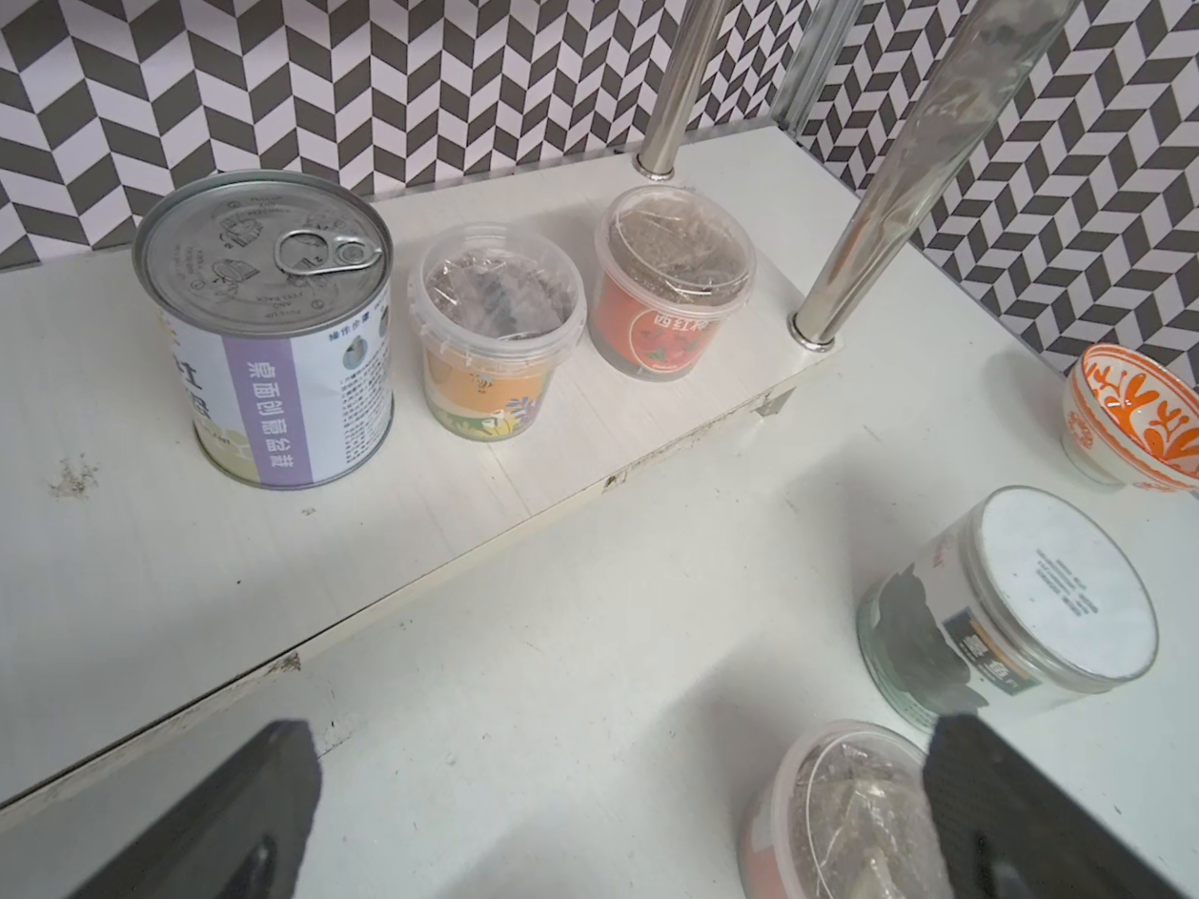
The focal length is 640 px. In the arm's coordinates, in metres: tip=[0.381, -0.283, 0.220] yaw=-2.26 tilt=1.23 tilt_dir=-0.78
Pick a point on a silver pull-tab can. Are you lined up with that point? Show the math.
Silver pull-tab can: pixel (266, 330)
Spot straight below the gripper: (462, 896)
Error right in the image ≈ -0.087 m
Error up in the image ≈ 0.110 m
Image right, in the arm's axes = (cos(yaw), sin(yaw)) = (cos(-2.26), sin(-2.26)) = (-0.636, -0.772)
Image up, in the arm's axes = (-sin(yaw), cos(yaw)) = (0.772, -0.636)
Move = error right × image right + error up × image up = -0.087 × (-0.636, -0.772) + 0.110 × (0.772, -0.636) = (0.140, -0.003) m
Target = tip + move = (0.381, -0.283) + (0.140, -0.003) = (0.521, -0.286) m
Distance to move = √(0.140² + (-0.003)²) = 0.140 m
Lined up (within 0.02 m)? 0.140 ≥ 0.02, so no
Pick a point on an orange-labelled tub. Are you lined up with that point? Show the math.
Orange-labelled tub: pixel (671, 293)
Spot straight below the gripper: (462, 896)
Error right in the image ≈ 0.057 m
Error up in the image ≈ 0.193 m
Image right, in the arm's axes = (cos(yaw), sin(yaw)) = (cos(-2.26), sin(-2.26)) = (-0.636, -0.772)
Image up, in the arm's axes = (-sin(yaw), cos(yaw)) = (0.772, -0.636)
Move = error right × image right + error up × image up = 0.057 × (-0.636, -0.772) + 0.193 × (0.772, -0.636) = (0.113, -0.167) m
Target = tip + move = (0.381, -0.283) + (0.113, -0.167) = (0.494, -0.450) m
Distance to move = √(0.113² + (-0.167)²) = 0.202 m
Lined up (within 0.02 m)? 0.202 ≥ 0.02, so no
